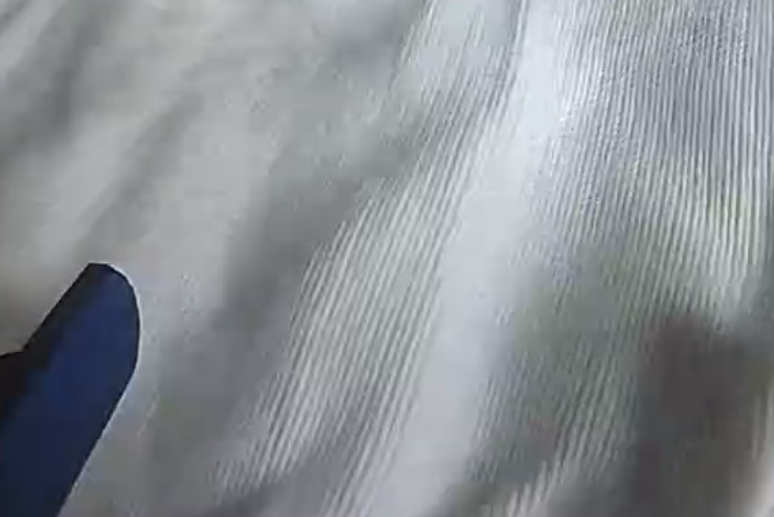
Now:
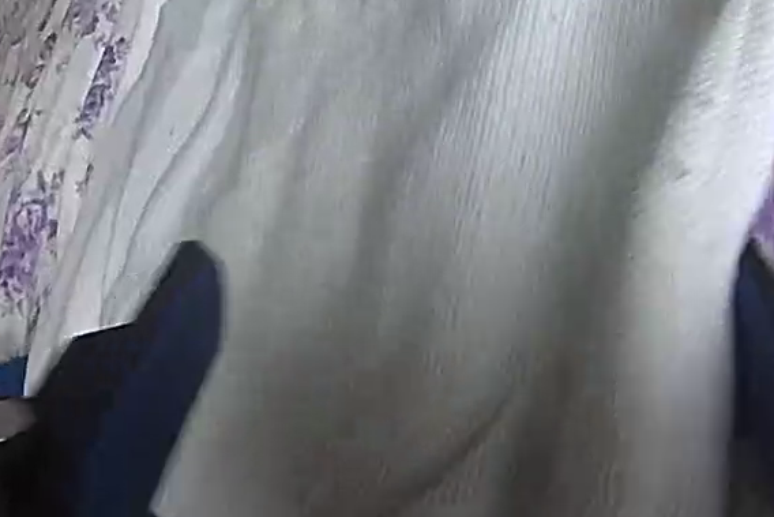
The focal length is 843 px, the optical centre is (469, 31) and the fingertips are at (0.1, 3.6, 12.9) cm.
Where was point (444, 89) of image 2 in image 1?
[398, 154]
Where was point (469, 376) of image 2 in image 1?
[403, 500]
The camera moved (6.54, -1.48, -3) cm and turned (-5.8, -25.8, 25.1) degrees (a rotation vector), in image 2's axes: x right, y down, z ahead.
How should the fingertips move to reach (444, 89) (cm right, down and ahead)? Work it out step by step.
Match in image 1: (398, 154)
Lens distortion: small
Without the rotation = (398, 154) rotated by (5.8, 25.8, -25.1) degrees = (824, 8)
Parallax in x = 824 - 444 = 380 px
Pixels from centre = 824 - 469 = 355 px
Depth = (focal length × move right - pixels from centre × move ahead) / parallax = (843 × 6.54 - 355 × (-3)) / 380 = (5513.22 - (-1065)) / 380 = 6578.22 / 380 = 17.3 cm
Right of the camera = (x - centre x) × depth / focal length = (444 - 469) × 17.3 / 843 = -0.5 cm
Down from the camera = (y - centre y) × depth / focal length = (89 - 31) × 17.3 / 843 = 1.2 cm
Offset = (right, down, depth) - fingertips = (-0.5, 1.2, 17.3) - (0.1, 3.6, 12.9) = (-0.6, -2.4, 4.4) cm
Is that point where the fingertips would close? no
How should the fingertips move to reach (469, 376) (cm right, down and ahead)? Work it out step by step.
Match in image 1: (403, 500)
Lens distortion: noticeable, but triangulation still works here
Without the rotation = (403, 500) rotated by (5.8, 25.8, -25.1) degrees = (990, 341)
Parallax in x = 990 - 469 = 521 px
Pixels from centre = 990 - 469 = 521 px
Depth = (focal length × move right - pixels from centre × move ahead) / parallax = (843 × 6.54 - 521 × (-3)) / 521 = (5513.22 - (-1563)) / 521 = 7076.22 / 521 = 13.6 cm
Right of the camera ≈ 0.0 cm
Down from the camera ≈ 5.9 cm
Offset = (right, down, depth) - fingertips = (0.0, 5.9, 13.6) - (0.1, 3.6, 12.9) = (-0.1, 2.3, 0.7) cm
Is that point where the fingertips would close? no
